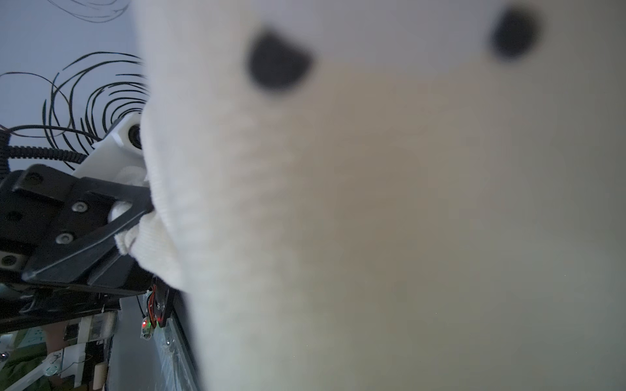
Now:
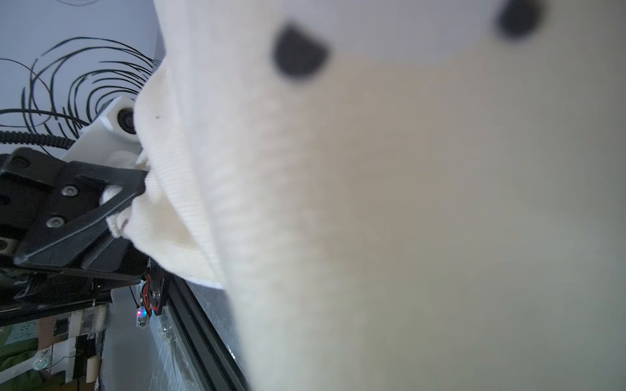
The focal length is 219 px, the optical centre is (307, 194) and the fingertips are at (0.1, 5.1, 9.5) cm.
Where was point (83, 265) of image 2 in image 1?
[89, 281]
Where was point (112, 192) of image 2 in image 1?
[121, 209]
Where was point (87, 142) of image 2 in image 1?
[98, 157]
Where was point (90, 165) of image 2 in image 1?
[100, 181]
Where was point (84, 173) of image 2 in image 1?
[94, 190]
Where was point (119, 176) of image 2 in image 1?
[128, 193]
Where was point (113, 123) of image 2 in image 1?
[124, 139]
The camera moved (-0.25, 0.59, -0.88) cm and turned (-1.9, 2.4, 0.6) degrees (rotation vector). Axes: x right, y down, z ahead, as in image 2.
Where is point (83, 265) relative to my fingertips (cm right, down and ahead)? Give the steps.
Same point in image 1: (89, 281)
Lens distortion: small
Without the rotation = (89, 281) rotated by (1.9, -2.4, -0.6) degrees = (74, 279)
Disparity in y = 279 − 265 = 14 px
Pixels from centre = 279 − 194 = 85 px
Depth = (focal length × move down − pixels from centre × move ahead) ÷ disparity = (219 × 0.59 − 85 × (-0.88)) ÷ 14 = (129.21 − (-74.8)) ÷ 14 = 204.01 ÷ 14 = 14.6 cm
Right of the camera ≈ -15.0 cm
Down from the camera ≈ 4.4 cm
Offset = (right, down, depth) − fingertips = (-15.0, 4.4, 14.6) − (0.1, 5.1, 9.5) = (-15.1, -0.7, 5.1) cm
Would closing now pinch that exact spot? no
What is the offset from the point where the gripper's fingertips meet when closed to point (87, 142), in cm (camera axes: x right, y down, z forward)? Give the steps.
Same point in image 1: (98, 157)
Lens distortion: small
Without the rotation = (98, 157) rotated by (1.9, -2.4, -0.6) degrees = (78, 150)
Disparity in x = 78 − 87 = -9 px, too small to triangulate
Estimated depth ≈ 16.5 cm
Right of the camera ≈ -16.7 cm
Down from the camera ≈ -3.7 cm
Offset = (right, down, depth) − fingertips = (-16.7, -3.7, 16.5) − (0.1, 5.1, 9.5) = (-16.8, -8.8, 7.0) cm
Would closing now pinch that exact spot? no
